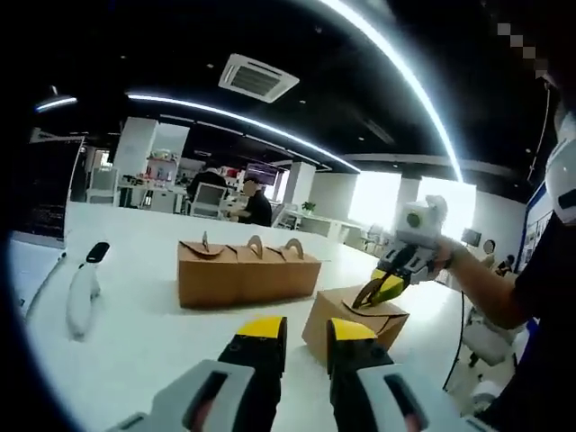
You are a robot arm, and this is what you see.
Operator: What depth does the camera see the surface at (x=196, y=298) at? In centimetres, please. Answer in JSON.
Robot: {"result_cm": 25.5}
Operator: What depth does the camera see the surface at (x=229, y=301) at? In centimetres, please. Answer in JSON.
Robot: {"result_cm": 29.5}
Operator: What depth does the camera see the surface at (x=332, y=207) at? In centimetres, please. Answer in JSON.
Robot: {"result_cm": 548.2}
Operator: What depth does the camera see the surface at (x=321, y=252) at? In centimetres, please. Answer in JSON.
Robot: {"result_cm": 88.2}
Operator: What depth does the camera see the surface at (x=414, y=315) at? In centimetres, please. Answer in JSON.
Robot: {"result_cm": 39.3}
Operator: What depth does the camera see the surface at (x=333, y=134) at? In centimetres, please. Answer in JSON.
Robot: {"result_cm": 363.7}
